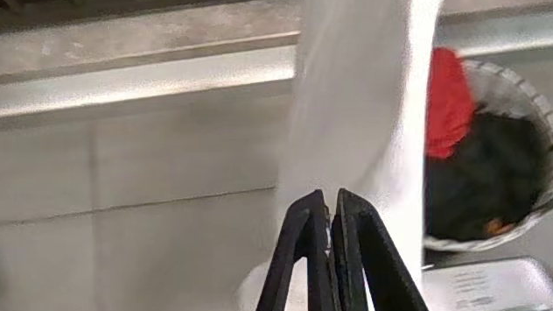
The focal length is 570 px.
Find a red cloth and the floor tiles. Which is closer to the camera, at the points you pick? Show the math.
Red cloth: pixel (444, 102), depth ≈ 98.8 cm
Floor tiles: pixel (138, 262), depth ≈ 132.9 cm
Comparison: 98.8 < 132.9
Closer to the camera: red cloth
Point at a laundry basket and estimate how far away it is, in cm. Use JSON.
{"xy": [541, 173], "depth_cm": 97.1}
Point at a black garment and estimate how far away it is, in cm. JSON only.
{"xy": [488, 181], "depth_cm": 99.8}
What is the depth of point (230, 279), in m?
1.300
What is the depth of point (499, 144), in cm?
101.4
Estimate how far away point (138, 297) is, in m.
1.304
